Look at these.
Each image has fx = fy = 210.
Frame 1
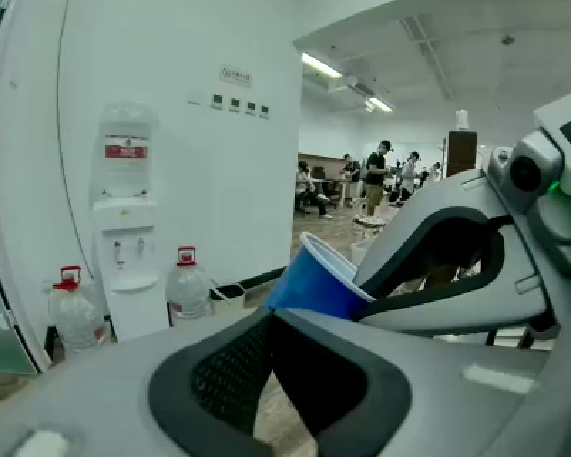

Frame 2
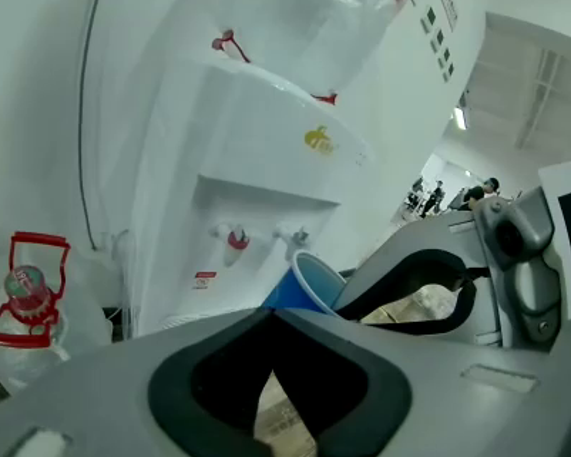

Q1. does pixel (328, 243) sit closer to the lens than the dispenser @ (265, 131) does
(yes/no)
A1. No.

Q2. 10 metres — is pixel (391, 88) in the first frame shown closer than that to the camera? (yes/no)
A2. Yes.

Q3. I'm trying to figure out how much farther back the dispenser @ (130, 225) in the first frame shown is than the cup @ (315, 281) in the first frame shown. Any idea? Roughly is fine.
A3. 0.7 metres.

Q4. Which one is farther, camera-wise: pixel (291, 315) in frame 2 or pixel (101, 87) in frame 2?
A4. Pixel (101, 87) in frame 2.

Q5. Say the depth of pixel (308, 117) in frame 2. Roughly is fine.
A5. 0.2 metres.

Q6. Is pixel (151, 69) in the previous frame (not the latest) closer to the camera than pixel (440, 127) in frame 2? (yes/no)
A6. Yes.

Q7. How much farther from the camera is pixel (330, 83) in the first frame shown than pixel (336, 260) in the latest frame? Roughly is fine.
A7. 2.7 metres.

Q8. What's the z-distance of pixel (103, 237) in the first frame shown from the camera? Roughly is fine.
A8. 0.8 metres.

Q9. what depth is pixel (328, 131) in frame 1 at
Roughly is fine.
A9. 5.1 metres.

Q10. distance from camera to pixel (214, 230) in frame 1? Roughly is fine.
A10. 1.5 metres.

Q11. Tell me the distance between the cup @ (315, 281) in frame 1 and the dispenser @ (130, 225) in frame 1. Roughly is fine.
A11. 1.0 metres.

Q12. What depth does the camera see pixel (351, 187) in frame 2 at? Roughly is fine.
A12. 0.3 metres.

